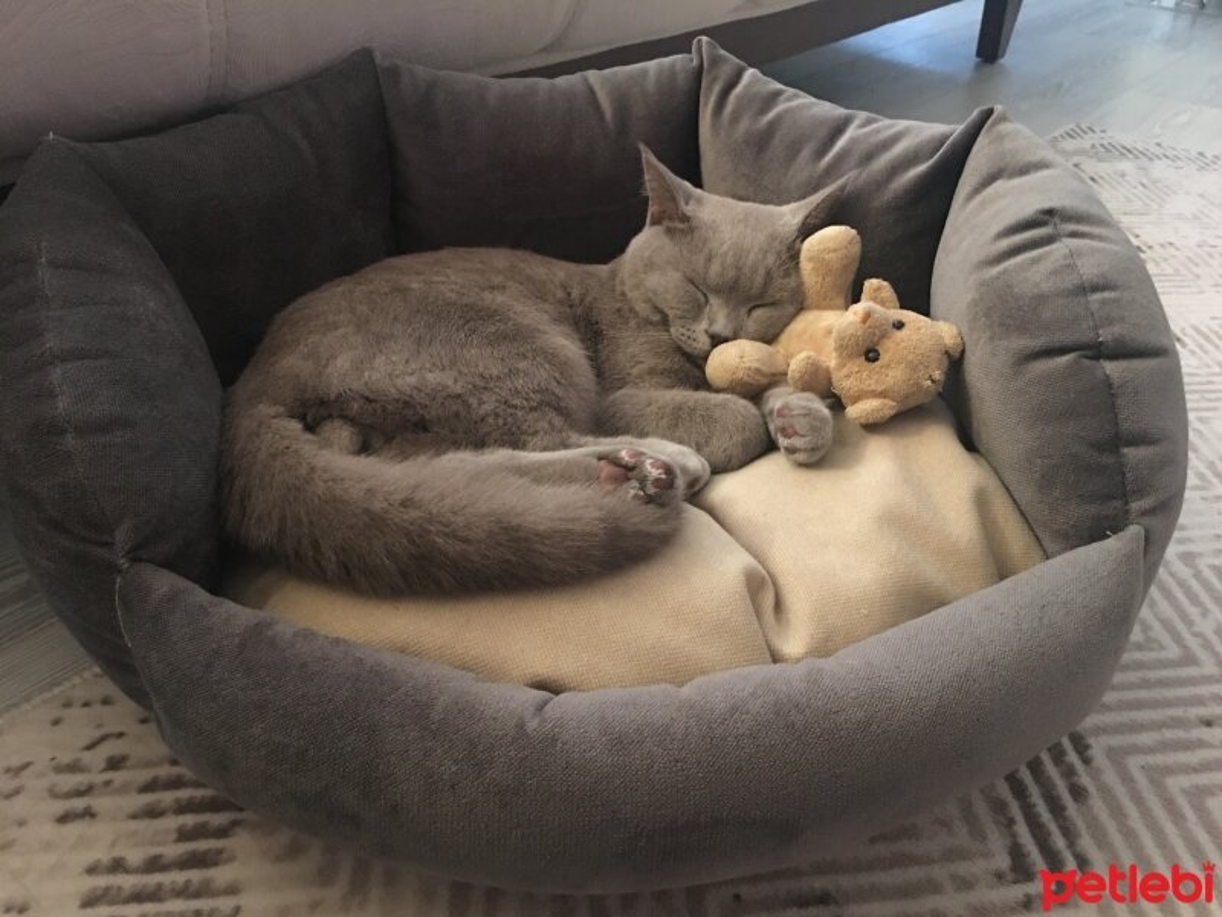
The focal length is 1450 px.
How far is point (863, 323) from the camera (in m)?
0.775
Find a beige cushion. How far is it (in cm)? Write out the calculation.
Location: (721, 573)
Edge pixels: (232, 598), (1015, 512)
Size in pixels = sqrt((1015 - 232)^2 + (598 - 512)^2) = 788 px
True size: about 38.1 cm
Depth = focal length * true size / size in pixels = 1450 * 38.1 / 788 = 70.1 cm
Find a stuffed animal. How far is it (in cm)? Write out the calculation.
Location: (843, 343)
Edge pixels: (715, 349), (963, 346)
Size in pixels = sqrt((963 - 715)^2 + (349 - 346)^2) = 248 px
True size: about 13.5 cm
Depth = focal length * true size / size in pixels = 1450 * 13.5 / 248 = 78.9 cm
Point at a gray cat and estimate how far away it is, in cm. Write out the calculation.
Location: (515, 401)
Edge pixels: (226, 502), (799, 304)
Size in pixels = sqrt((799 - 226)^2 + (502 - 304)^2) = 606 px
True size: about 31.6 cm
Depth = focal length * true size / size in pixels = 1450 * 31.6 / 606 = 75.6 cm
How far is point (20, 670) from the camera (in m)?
0.771
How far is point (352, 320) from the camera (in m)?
0.771
